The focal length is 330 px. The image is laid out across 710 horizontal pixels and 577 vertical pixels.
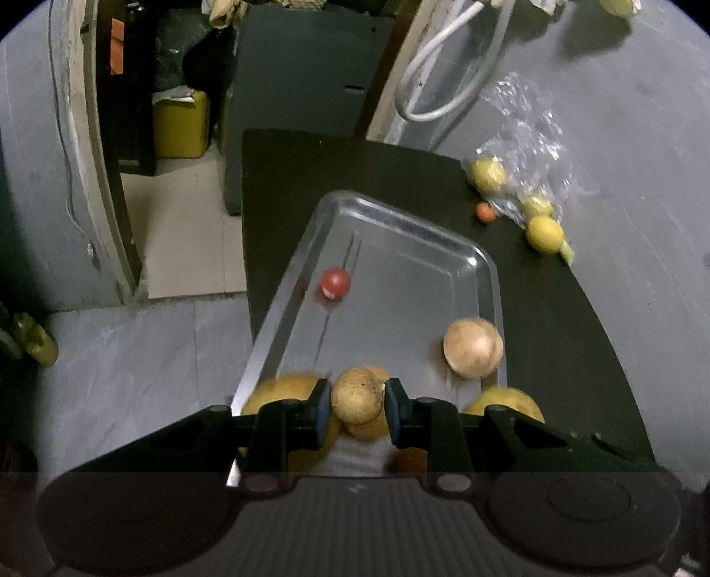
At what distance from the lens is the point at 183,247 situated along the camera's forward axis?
1.12 meters

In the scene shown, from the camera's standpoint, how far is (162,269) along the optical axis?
3.434ft

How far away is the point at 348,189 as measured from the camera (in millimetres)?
371

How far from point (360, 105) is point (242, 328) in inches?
34.54

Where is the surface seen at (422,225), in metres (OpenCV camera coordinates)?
(0.072, -0.091, 0.351)

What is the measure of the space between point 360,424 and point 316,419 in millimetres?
97

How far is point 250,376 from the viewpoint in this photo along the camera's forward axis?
204 mm

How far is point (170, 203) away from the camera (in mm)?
1216

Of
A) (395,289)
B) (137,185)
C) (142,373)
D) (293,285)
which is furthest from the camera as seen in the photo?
(137,185)

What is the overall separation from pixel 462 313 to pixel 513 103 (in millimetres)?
372

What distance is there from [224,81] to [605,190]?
1.34 m

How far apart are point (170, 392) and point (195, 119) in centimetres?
120.1

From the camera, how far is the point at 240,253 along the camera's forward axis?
1.19 m

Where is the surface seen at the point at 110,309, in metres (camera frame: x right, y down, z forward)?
(-0.859, 0.006, 0.906)

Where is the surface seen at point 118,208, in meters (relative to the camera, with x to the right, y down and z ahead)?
(-0.689, -0.286, 0.730)

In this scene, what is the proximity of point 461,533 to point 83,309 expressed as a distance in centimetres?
128.4

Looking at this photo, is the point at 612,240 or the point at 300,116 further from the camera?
the point at 300,116

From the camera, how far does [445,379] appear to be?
0.27 m

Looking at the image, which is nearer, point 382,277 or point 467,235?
point 382,277

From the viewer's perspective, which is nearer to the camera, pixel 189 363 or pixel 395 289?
pixel 395 289

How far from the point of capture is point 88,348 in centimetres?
81.0

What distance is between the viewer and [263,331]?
224mm

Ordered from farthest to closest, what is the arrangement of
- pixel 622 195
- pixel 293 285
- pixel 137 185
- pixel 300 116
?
pixel 137 185, pixel 300 116, pixel 622 195, pixel 293 285
